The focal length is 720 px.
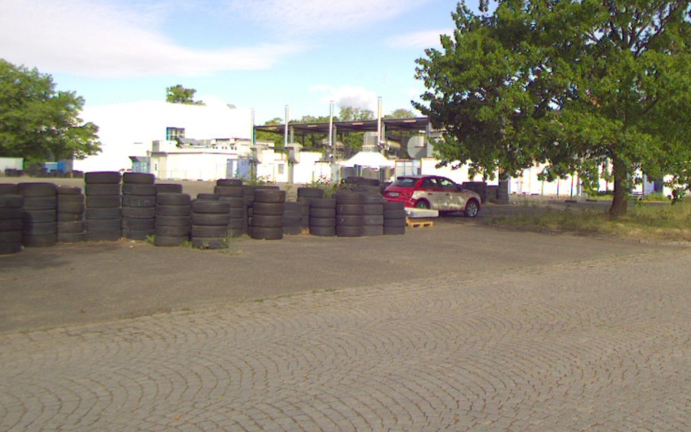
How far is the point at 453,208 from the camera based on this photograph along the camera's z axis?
26002 millimetres

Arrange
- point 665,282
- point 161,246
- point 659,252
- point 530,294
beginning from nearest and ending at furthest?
point 530,294 < point 665,282 < point 161,246 < point 659,252

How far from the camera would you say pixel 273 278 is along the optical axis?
9331mm

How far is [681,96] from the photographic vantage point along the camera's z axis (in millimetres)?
17327

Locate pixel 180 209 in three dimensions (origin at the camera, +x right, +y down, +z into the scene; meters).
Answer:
(-3.06, -0.13, 13.53)

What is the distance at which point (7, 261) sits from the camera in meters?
10.3

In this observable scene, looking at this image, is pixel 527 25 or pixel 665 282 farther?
pixel 527 25

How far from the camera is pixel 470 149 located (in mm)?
20639

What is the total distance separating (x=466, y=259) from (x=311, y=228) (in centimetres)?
554

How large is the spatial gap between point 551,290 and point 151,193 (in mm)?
8663

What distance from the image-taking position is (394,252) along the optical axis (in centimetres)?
1244

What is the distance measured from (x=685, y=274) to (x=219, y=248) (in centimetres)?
734

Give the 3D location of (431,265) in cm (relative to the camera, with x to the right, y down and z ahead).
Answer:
(132, 72, 1095)

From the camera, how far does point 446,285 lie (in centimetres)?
928

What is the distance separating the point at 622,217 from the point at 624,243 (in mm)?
4491

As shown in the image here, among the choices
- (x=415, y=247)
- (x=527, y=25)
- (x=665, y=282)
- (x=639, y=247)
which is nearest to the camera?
(x=665, y=282)

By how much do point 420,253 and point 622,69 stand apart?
9.04m

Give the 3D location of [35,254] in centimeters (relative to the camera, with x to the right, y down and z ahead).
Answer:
(-461, 53, 1097)

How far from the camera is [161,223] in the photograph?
1344 centimetres

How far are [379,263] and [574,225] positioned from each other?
34.0 feet

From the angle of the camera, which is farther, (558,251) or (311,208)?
(311,208)

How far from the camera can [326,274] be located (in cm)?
985

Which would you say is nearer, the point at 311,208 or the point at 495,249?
the point at 495,249
